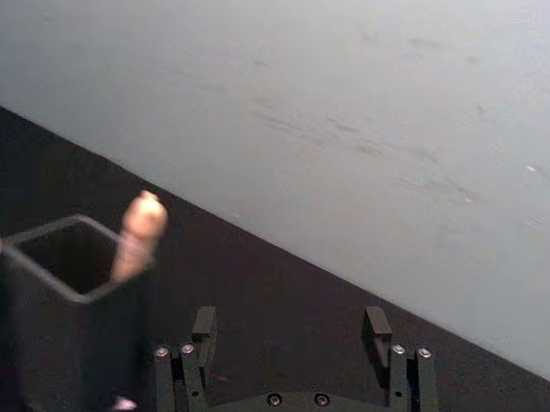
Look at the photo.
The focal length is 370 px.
How far away from the viewer does the spot at pixel (x=460, y=46) sit?
A) 348 millimetres
B) 110 millimetres
C) 196 millimetres
-> A) 348 millimetres
How far away from the viewer does the spot at pixel (x=107, y=216) sit?
A) 871 millimetres
B) 453 millimetres
C) 236 millimetres
-> B) 453 millimetres
How far away from the viewer does the spot at pixel (x=483, y=217) sit?
A) 234 millimetres
B) 382 millimetres
-> B) 382 millimetres
How far away from the viewer does the spot at pixel (x=304, y=161) sit?
A) 455 millimetres
B) 831 millimetres
-> A) 455 millimetres
How far away from the viewer does the spot at pixel (x=81, y=108) sit?
A) 600 millimetres
B) 397 millimetres
-> A) 600 millimetres
How far away from the viewer does the spot at pixel (x=454, y=153) sit?
A) 377 millimetres
B) 254 millimetres
C) 171 millimetres
D) 560 millimetres
-> A) 377 millimetres
